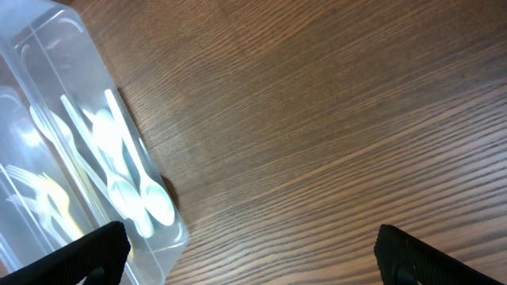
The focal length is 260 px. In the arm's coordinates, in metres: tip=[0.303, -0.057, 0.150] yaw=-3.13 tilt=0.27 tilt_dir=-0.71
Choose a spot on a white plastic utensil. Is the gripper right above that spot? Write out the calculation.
White plastic utensil: at (157, 202)
Where the gripper would land: (286, 136)
Gap right in the picture ~ -0.146 m
Gap up in the picture ~ -0.086 m
Picture right, in the arm's axes = (cos(yaw), sin(yaw)) = (cos(-3.13), sin(-3.13)) = (-1.000, -0.012)
Picture up, in the arm's axes = (-sin(yaw), cos(yaw)) = (0.012, -1.000)
Move = gap right * picture right + gap up * picture up = -0.146 * (-1.000, -0.012) + (-0.086) * (0.012, -1.000) = (0.145, 0.088) m
Target = tip + move = (0.303, -0.057) + (0.145, 0.088) = (0.448, 0.031) m
Distance to move = sqrt(0.145**2 + 0.088**2) = 0.170 m
Lined up (within 0.02 m)? 0.170 >= 0.02, so no
